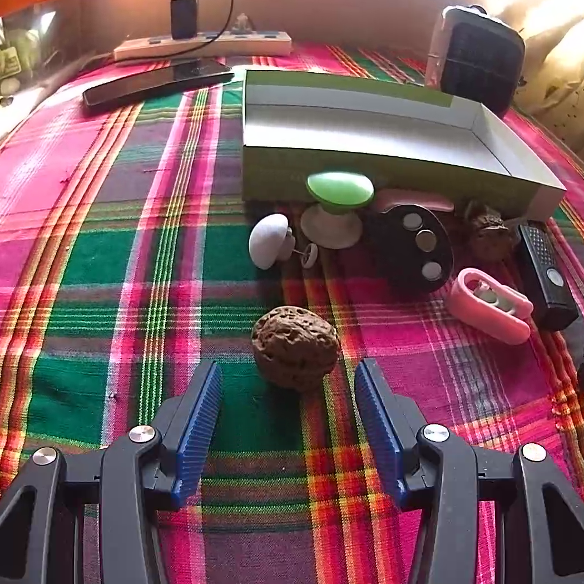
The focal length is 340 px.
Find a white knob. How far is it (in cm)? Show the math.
Position in the image: (267, 240)
Edge pixels: (282, 214), (283, 260)
Span in the image = sqrt((283 - 282)^2 + (260 - 214)^2) = 46 px
True span: about 2.0 cm
Distance = focal length * true span / span in the image = 340 * 2.0 / 46 = 14.8 cm
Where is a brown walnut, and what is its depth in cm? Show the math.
Position in the image: (296, 354)
Edge pixels: (255, 323), (329, 372)
Span in the image = sqrt((329 - 255)^2 + (372 - 323)^2) = 89 px
True span: about 3.1 cm
Distance = focal length * true span / span in the image = 340 * 3.1 / 89 = 11.8 cm
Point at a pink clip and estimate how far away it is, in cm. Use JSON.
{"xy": [490, 305], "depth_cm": 13.8}
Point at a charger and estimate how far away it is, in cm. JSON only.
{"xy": [184, 17], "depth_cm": 36.0}
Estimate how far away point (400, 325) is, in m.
0.148
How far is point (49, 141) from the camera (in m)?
0.232
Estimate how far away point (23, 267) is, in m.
0.149
